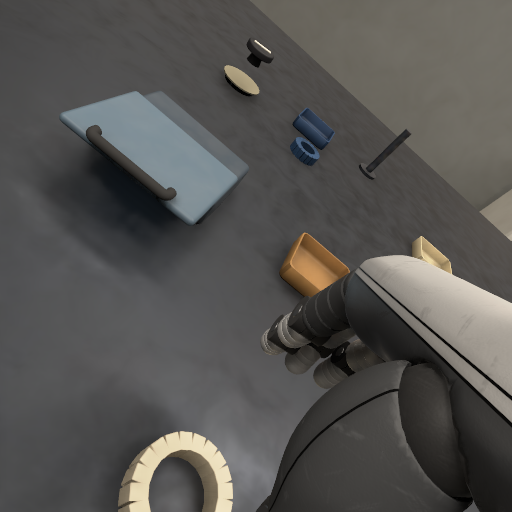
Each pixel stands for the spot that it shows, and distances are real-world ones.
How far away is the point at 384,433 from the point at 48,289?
32.7cm

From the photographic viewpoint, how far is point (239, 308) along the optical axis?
455 millimetres

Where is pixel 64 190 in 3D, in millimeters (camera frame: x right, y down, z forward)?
(-210, -72, 408)

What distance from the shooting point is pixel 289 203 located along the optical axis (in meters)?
0.680

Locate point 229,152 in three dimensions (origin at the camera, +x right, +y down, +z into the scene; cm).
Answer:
(-4.0, -15.6, 56.1)

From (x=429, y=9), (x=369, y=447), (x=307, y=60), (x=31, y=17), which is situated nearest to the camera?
(x=369, y=447)

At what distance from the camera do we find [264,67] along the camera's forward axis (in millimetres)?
1061

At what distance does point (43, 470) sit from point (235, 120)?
660mm

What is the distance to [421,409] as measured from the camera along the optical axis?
0.089 metres

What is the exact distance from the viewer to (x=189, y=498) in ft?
0.985

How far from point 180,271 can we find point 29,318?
0.537 ft

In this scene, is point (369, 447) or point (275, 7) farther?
point (275, 7)

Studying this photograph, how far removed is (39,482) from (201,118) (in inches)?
23.17

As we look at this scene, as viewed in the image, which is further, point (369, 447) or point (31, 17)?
point (31, 17)

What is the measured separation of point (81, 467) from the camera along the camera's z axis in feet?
0.891

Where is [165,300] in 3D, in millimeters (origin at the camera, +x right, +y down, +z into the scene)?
(-97, 48, 400)

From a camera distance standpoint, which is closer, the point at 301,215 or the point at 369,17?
the point at 301,215

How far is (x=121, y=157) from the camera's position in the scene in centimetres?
38.3

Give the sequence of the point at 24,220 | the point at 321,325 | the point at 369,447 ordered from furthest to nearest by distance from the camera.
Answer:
1. the point at 24,220
2. the point at 321,325
3. the point at 369,447

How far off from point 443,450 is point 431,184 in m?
1.462

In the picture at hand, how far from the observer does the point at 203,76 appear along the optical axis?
0.789 meters

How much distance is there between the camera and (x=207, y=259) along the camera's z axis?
47.3 cm

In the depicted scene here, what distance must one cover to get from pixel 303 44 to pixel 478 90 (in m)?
1.514
